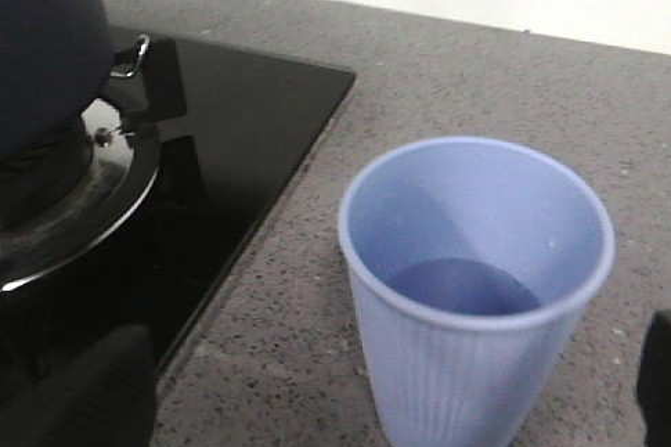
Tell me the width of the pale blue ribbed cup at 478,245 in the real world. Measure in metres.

Best guess: 0.075 metres.

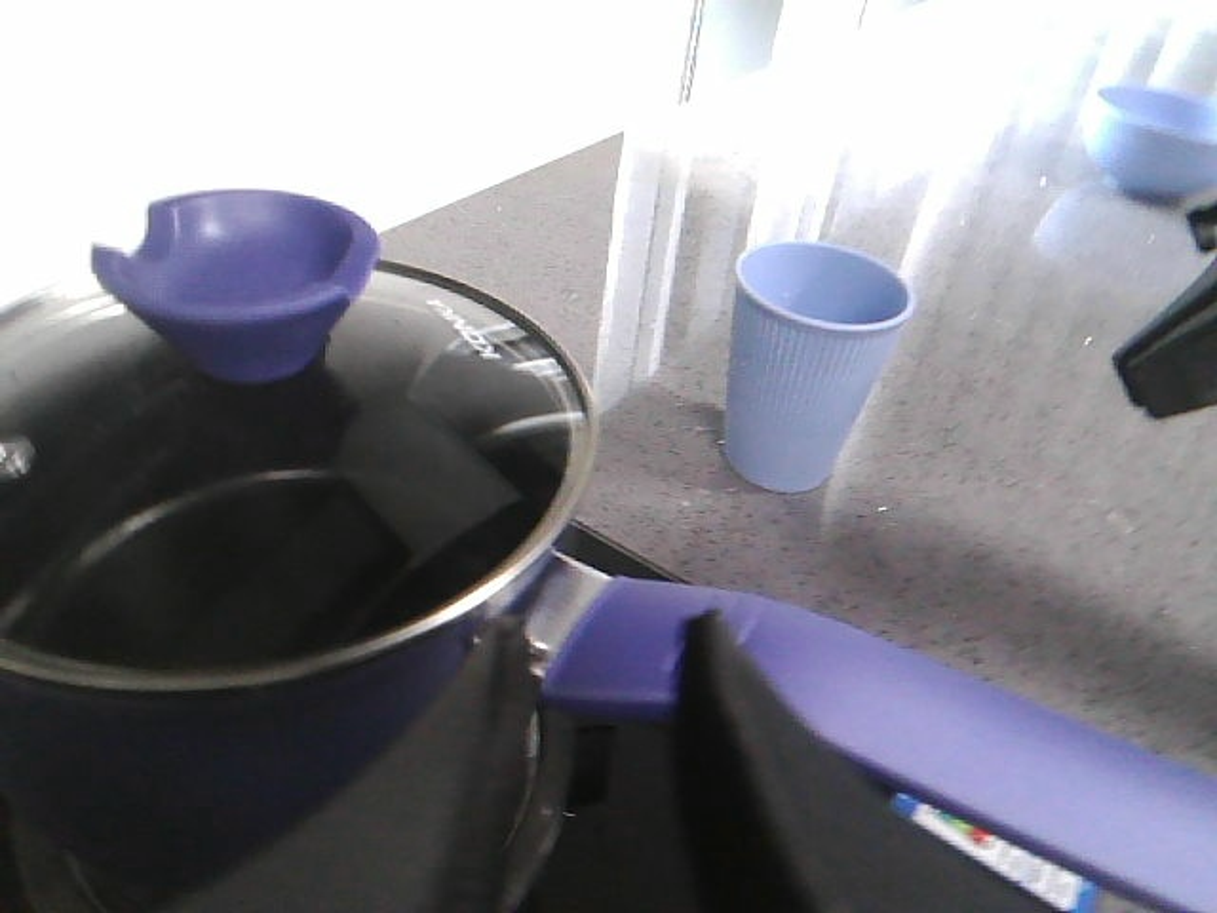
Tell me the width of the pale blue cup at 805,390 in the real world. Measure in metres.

Best guess: 0.066 metres.

